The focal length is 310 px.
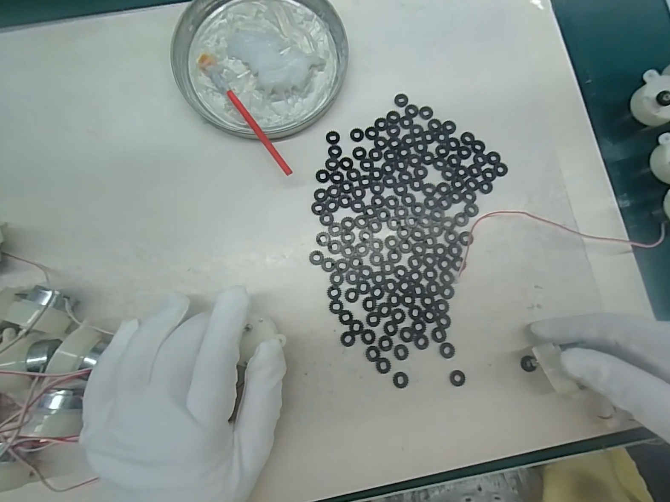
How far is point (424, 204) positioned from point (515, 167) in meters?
0.08

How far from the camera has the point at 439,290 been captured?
22.7 cm

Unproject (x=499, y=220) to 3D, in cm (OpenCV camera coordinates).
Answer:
(12.4, -2.3, 23.6)

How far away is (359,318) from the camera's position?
8.83 inches

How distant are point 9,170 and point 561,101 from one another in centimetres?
42.7

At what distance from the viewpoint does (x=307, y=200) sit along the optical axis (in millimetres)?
234

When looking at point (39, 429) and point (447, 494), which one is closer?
point (39, 429)

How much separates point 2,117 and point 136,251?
0.15 m

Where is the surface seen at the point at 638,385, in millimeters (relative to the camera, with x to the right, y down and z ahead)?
(160, 71, 165)

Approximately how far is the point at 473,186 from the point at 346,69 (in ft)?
0.45

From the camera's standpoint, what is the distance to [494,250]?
0.23 meters

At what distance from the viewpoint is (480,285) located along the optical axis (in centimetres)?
22.8

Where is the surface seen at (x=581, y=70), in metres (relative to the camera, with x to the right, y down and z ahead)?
(0.199, -0.146, 0.253)

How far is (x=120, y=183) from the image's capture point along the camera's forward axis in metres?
0.23

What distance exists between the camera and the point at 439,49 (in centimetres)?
25.2

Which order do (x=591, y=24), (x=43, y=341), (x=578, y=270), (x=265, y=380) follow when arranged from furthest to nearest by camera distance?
1. (x=591, y=24)
2. (x=578, y=270)
3. (x=43, y=341)
4. (x=265, y=380)

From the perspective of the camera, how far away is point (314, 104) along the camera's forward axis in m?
0.25

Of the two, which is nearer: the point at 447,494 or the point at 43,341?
the point at 43,341

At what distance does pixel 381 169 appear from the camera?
0.24m

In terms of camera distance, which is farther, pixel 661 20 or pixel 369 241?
pixel 661 20

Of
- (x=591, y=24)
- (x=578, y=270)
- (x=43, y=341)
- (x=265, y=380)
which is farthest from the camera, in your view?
(x=591, y=24)

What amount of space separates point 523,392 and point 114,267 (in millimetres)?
301

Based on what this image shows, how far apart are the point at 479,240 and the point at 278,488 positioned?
223 millimetres
